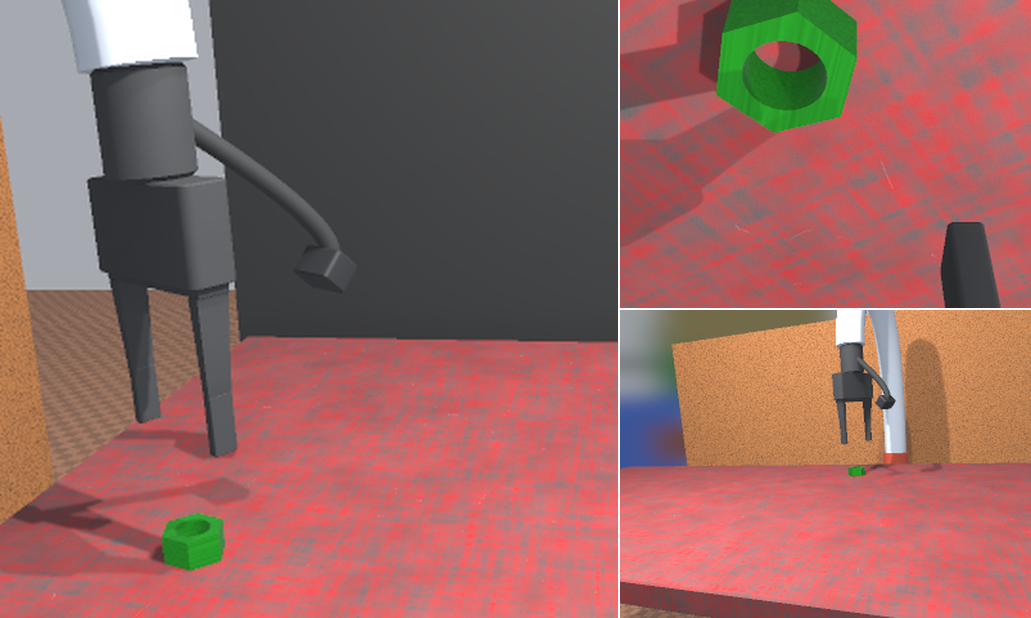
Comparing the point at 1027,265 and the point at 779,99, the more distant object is the point at 1027,265.
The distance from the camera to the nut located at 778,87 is 20.1 centimetres.
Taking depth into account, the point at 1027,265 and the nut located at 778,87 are 14.4 centimetres apart.
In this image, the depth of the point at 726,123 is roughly 22.4 centimetres.
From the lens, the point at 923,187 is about 24.3 centimetres away.
